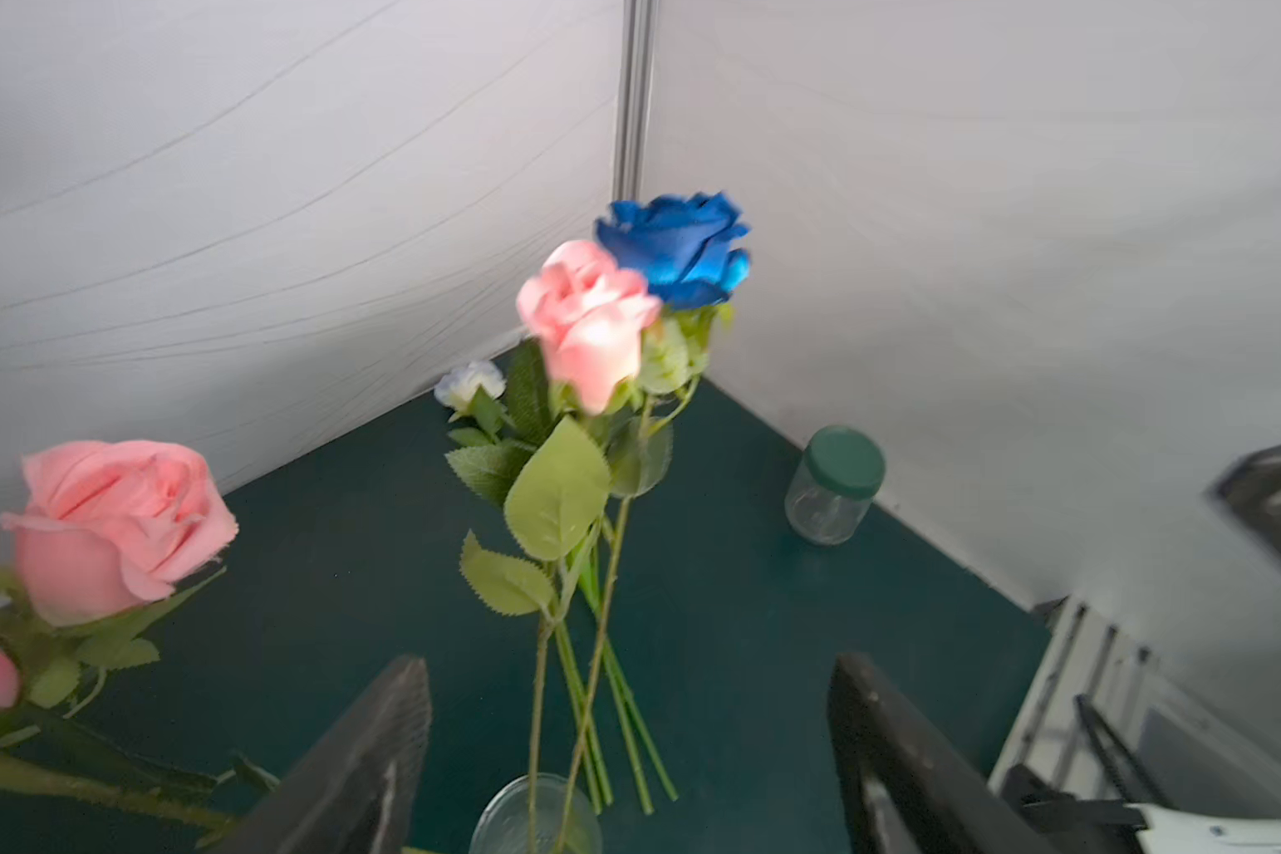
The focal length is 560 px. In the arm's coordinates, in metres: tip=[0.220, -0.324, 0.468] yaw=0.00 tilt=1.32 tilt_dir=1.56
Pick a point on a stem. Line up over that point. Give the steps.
Stem: at (6, 775)
Where the gripper would land: below the image
Gap right in the image: about -0.167 m
Gap up in the image: about 0.010 m
Image right, in the arm's axes = (cos(yaw), sin(yaw)) = (cos(0.00), sin(0.00)) = (1.000, 0.000)
Image up, in the arm's axes = (-sin(yaw), cos(yaw)) = (0.000, 1.000)
Move = gap right * image right + gap up * image up = -0.167 * (1.000, 0.000) + 0.010 * (0.000, 1.000) = (-0.167, 0.010) m
New position = tip + move = (0.220, -0.324) + (-0.167, 0.010) = (0.053, -0.314) m
Length of the move = sqrt((-0.167)^2 + 0.010^2) = 0.167 m
Lined up to begin with (within 0.02 m)? 0.167 >= 0.02, so no
